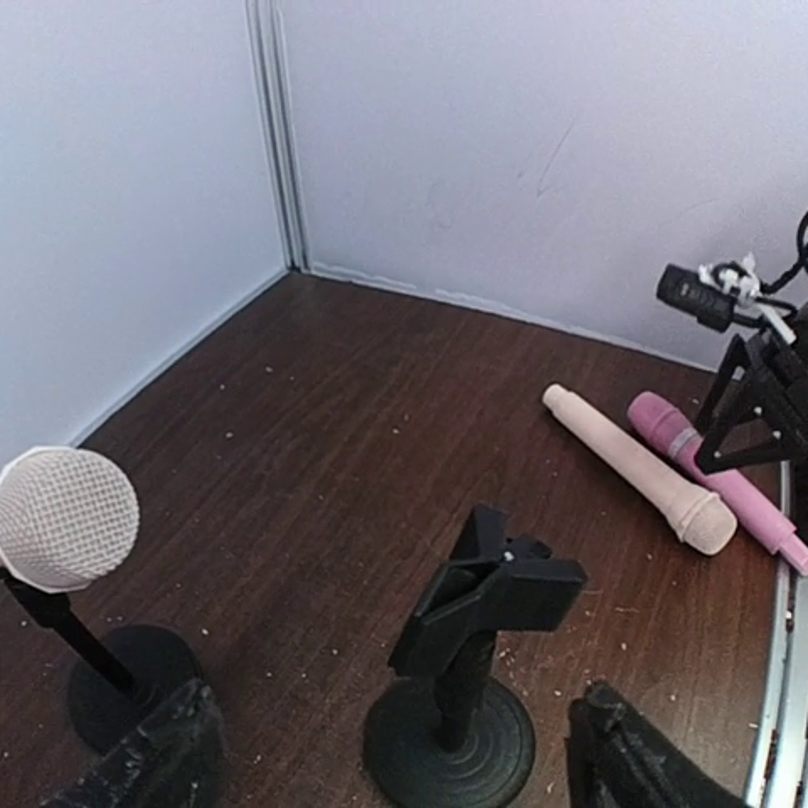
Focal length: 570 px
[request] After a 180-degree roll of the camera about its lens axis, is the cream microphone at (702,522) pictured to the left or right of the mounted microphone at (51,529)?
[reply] Left
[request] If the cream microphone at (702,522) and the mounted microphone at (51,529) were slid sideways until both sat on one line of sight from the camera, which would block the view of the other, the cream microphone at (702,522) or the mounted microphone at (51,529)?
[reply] The mounted microphone
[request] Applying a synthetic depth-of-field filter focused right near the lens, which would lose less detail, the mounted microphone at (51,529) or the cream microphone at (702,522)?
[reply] The mounted microphone
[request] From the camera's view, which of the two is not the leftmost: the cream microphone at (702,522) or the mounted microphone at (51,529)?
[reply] The cream microphone
